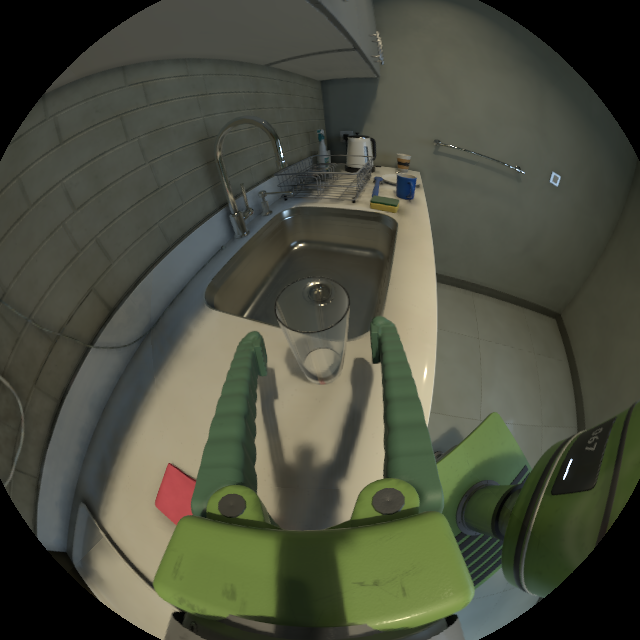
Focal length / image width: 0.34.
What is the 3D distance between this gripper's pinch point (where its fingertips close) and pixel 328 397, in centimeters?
10.8

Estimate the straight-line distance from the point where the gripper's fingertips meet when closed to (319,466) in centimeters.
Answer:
16.6

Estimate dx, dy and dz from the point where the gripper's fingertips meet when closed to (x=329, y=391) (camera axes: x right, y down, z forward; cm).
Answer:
(1.7, 7.9, 6.8)

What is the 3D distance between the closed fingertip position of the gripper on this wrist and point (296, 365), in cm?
11.4

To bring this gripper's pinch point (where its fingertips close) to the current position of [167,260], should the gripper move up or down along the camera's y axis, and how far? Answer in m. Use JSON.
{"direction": "up", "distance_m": 0.169}

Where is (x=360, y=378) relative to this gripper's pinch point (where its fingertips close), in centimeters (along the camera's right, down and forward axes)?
(6.3, 6.3, 7.5)

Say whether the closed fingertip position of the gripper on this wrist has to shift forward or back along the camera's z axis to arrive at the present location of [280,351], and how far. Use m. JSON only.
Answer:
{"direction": "forward", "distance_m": 0.117}

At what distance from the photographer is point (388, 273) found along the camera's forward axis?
45.5 centimetres

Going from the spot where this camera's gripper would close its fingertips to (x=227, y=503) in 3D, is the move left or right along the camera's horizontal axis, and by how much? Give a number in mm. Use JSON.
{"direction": "left", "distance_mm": 25}

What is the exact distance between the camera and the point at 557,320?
121.8 centimetres

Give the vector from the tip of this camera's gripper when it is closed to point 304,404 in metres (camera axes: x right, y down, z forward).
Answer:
(-0.019, 0.097, 0.059)

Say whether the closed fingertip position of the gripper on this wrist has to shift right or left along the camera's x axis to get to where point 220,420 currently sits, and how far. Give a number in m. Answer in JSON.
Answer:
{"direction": "left", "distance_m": 0.047}

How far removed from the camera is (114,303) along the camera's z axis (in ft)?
1.038

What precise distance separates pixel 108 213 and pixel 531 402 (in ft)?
7.133

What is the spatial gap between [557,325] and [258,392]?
8.684 feet

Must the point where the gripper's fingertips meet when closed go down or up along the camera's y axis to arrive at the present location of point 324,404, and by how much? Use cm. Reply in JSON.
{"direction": "down", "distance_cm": 9.5}

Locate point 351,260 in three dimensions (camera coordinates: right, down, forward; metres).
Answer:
(0.112, -0.212, 0.742)

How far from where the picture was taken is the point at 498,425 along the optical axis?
50.9cm

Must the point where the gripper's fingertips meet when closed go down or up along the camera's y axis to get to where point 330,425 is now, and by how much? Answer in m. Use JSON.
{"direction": "down", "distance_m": 0.119}

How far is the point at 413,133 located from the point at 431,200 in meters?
0.480
